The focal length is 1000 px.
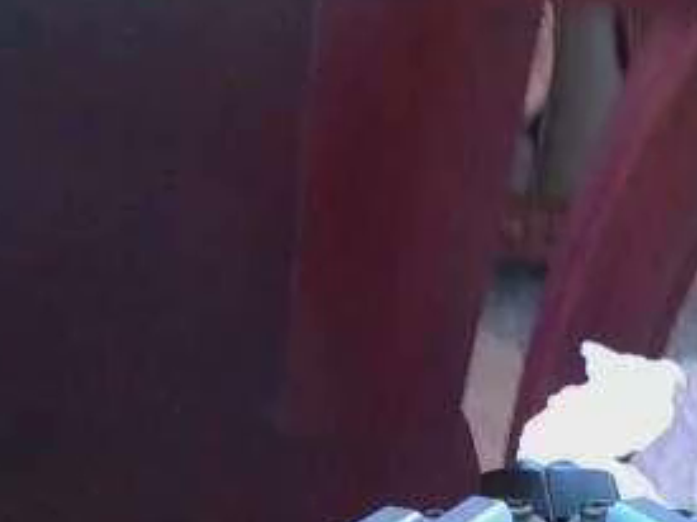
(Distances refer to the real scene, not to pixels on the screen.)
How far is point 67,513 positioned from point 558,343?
1.764ft

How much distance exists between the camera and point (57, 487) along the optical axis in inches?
36.00

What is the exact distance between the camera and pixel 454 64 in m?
0.80

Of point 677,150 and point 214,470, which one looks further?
point 214,470

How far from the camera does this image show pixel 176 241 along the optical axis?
87.6 cm

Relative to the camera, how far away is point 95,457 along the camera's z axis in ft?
3.11

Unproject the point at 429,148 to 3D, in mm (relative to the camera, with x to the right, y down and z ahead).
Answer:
(71, -96, 844)

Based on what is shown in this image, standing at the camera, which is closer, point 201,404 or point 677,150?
point 677,150

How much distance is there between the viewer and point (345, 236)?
2.911 feet

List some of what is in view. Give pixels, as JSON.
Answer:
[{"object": "small white crumpled scrap", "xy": [607, 399]}]

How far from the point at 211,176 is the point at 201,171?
0.01m

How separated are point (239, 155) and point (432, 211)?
0.17 m

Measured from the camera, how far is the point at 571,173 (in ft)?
3.94

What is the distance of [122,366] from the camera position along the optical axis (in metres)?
0.94

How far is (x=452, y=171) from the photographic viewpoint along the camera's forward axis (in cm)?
85.7

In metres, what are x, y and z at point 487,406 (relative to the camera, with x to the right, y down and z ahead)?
(0.165, 0.171, 1.158)

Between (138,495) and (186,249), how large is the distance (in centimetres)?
22.6

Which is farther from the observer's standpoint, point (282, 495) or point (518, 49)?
point (282, 495)
